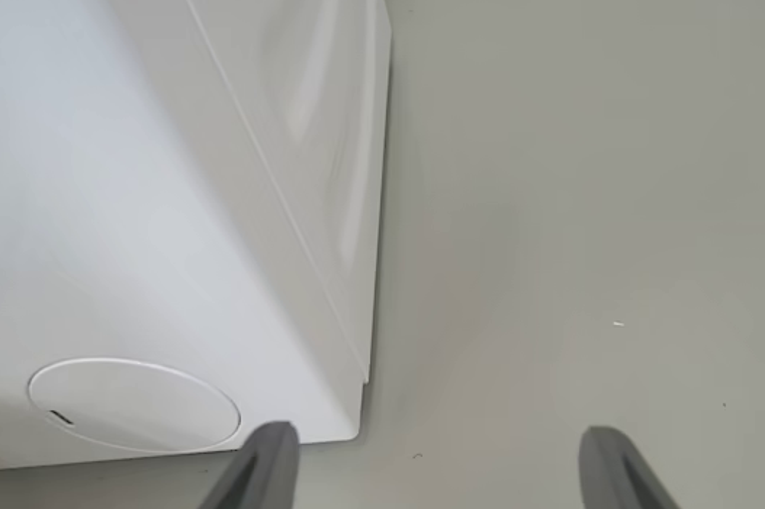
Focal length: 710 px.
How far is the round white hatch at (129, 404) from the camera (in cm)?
35.2
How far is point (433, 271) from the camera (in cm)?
48.2
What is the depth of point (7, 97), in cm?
21.0
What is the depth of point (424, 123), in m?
0.565
